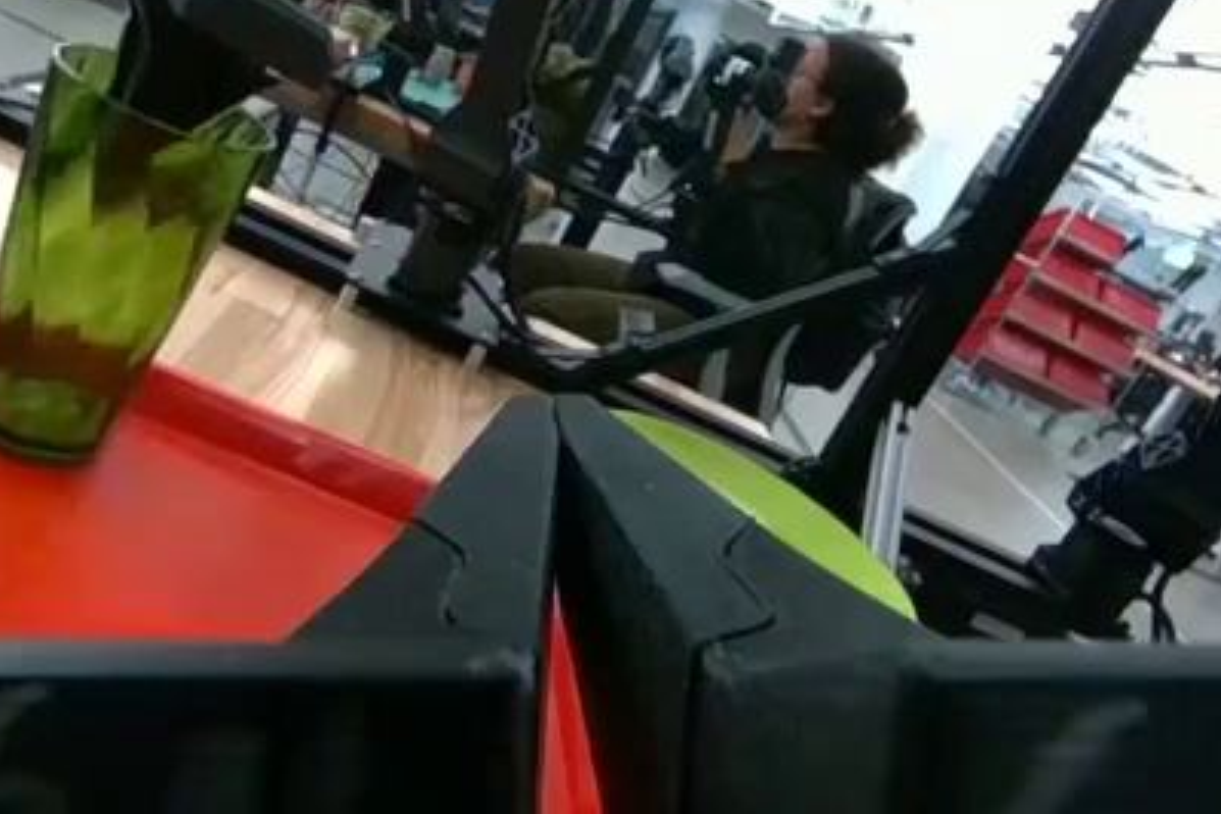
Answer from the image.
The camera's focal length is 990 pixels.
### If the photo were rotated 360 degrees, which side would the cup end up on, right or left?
left

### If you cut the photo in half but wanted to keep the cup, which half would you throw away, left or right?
right

